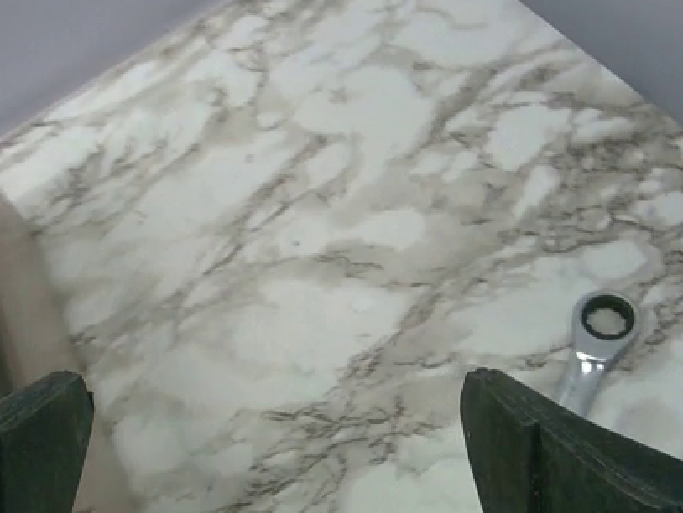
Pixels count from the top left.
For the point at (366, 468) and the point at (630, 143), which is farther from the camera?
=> The point at (630, 143) is farther.
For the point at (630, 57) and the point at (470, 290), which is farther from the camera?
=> The point at (630, 57) is farther.
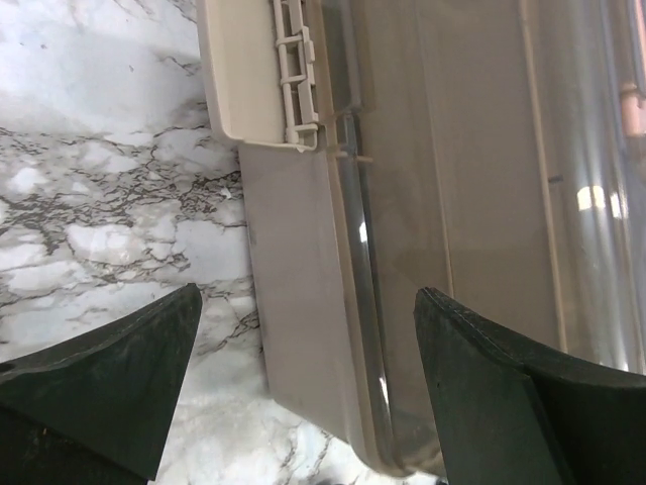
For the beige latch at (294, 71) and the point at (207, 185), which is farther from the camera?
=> The point at (207, 185) is farther.
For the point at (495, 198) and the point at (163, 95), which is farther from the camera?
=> The point at (163, 95) is farther.
